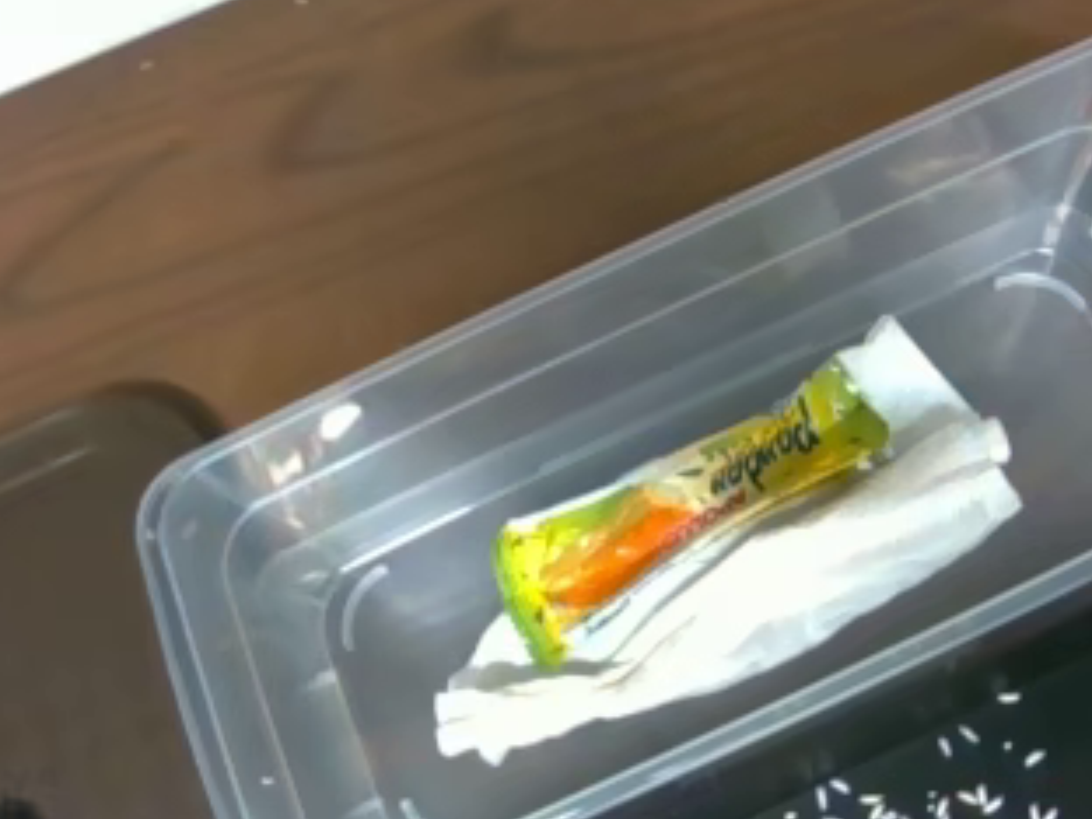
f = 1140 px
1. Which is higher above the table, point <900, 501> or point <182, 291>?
point <900, 501>
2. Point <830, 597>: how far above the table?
~0.8 inches
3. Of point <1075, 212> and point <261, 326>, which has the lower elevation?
point <261, 326>
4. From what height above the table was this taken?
~14.7 inches
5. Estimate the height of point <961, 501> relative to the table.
~1.1 inches
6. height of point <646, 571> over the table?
~1.2 inches
